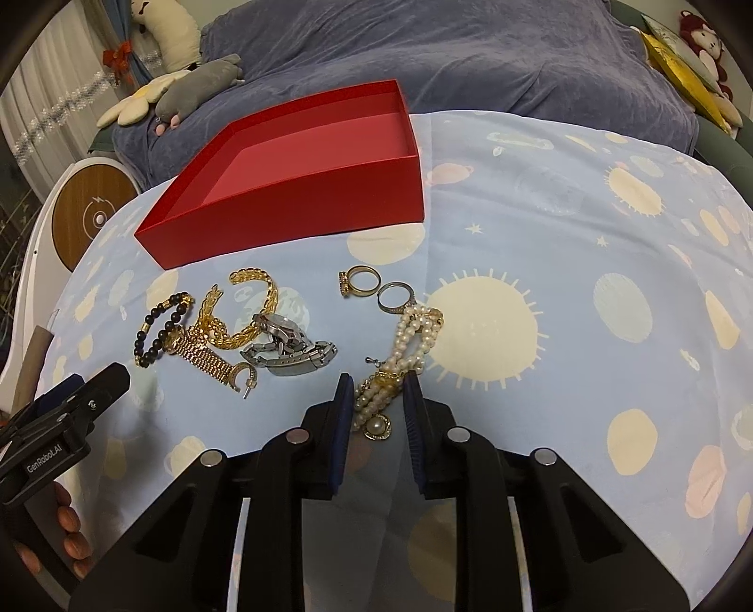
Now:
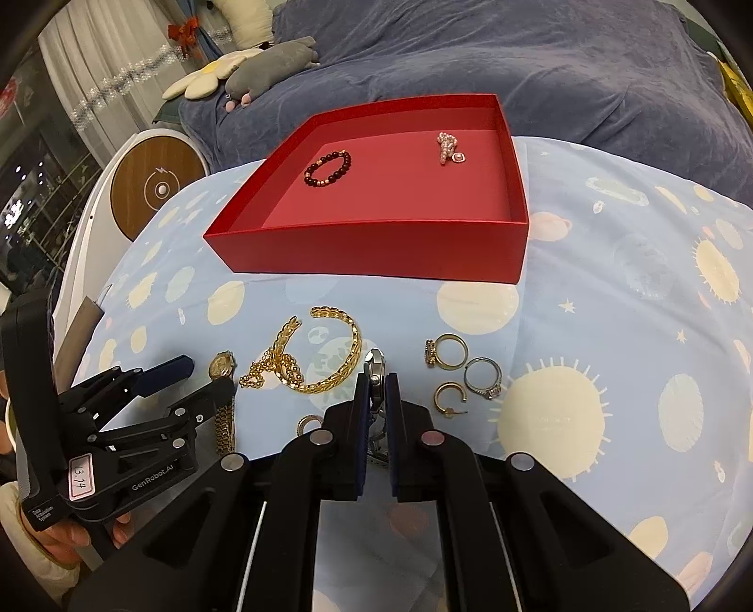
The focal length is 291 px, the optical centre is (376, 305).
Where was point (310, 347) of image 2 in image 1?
[237, 305]
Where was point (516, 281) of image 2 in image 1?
[422, 218]
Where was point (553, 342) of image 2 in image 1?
[464, 258]
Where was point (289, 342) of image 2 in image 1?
[214, 309]
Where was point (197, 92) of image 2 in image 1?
[129, 118]
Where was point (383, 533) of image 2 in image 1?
hidden
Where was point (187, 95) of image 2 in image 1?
[120, 122]
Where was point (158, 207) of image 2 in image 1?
[97, 234]
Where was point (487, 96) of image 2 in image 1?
[389, 82]
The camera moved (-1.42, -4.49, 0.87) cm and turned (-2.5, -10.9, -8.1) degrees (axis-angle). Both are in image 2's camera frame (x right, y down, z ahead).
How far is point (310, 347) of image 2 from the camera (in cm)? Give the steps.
In image 1: (237, 305)
Lens distortion: too large to triangulate
Depth ≈ 18.0 cm
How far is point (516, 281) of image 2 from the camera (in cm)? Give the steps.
In image 1: (422, 218)
Lens distortion: too large to triangulate
Depth ≈ 16.3 cm
